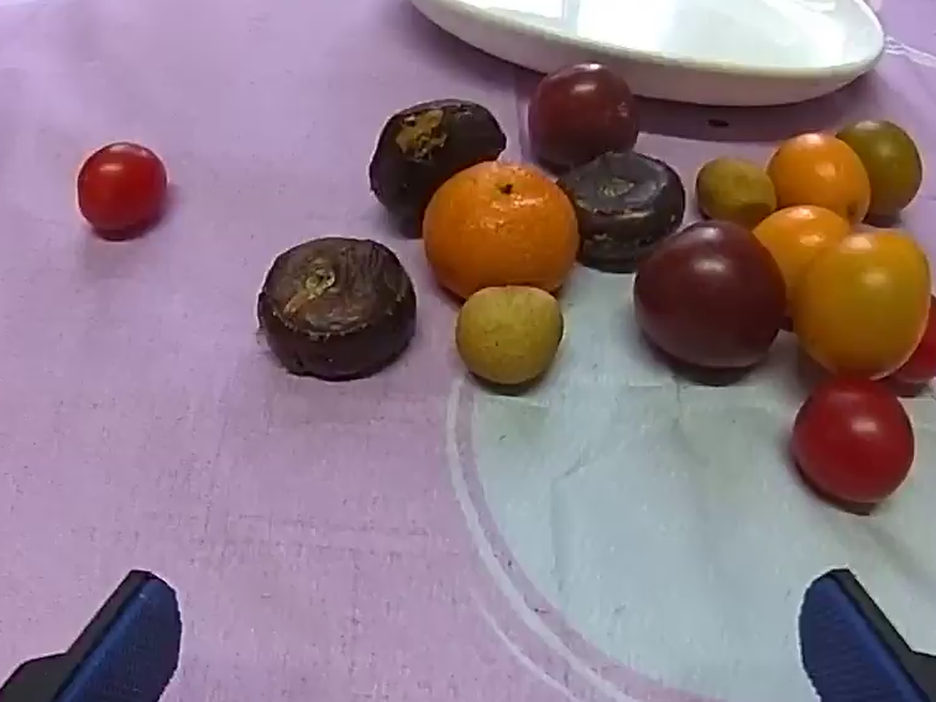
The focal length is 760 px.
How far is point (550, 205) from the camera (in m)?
0.207
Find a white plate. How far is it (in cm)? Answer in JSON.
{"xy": [707, 15], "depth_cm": 36.9}
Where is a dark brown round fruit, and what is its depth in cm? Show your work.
Pixel: (336, 305)
Edge pixels: (259, 308), (414, 308)
Size in pixels = 414 - 259 = 155 px
Real size ~ 4.1 cm
Depth = focal length * real size / size in pixels = 760 * 4.1 / 155 = 20.1 cm
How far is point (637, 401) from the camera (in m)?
0.199
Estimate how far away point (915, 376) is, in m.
0.199
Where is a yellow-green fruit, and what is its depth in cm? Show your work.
Pixel: (508, 328)
Edge pixels: (456, 336), (561, 336)
Size in pixels = 561 - 456 = 105 px
Real size ~ 2.6 cm
Depth = focal length * real size / size in pixels = 760 * 2.6 / 105 = 18.8 cm
